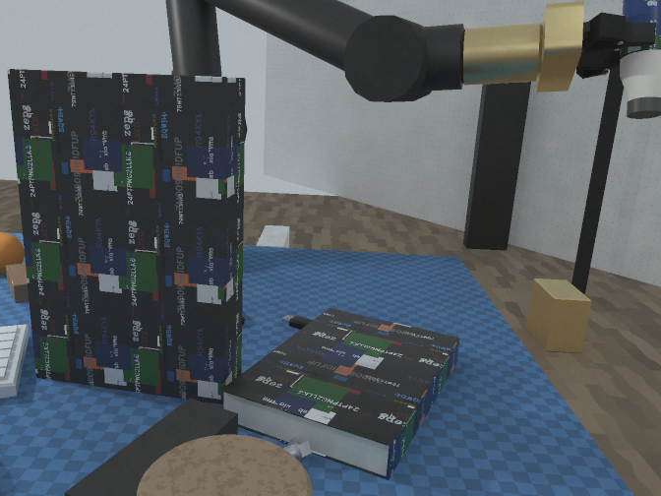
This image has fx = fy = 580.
| lens-to-spot at 340,379 distance | 489 mm |
| the bottle at 649,60 or the spot at 8,454 nearer camera | the spot at 8,454 |
| sensor-to-book at 346,388 distance | 476 mm |
| viewer distance to the box at 133,227 | 458 mm |
| depth of the spot at 355,328 | 594 mm |
